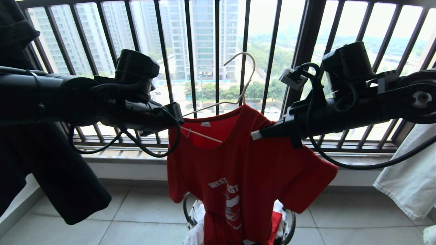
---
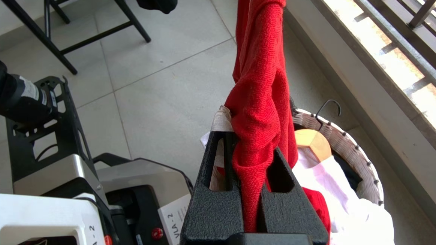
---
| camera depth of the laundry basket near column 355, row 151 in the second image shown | 51.7 centimetres. |
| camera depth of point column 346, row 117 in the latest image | 87.5 centimetres. |
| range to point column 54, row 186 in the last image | 46.0 centimetres. |
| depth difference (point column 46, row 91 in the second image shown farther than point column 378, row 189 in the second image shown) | 7.5 centimetres. |
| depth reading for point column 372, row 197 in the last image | 47.8 centimetres. |
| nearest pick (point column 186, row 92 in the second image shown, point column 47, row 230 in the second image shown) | Point column 47, row 230 in the second image shown. |
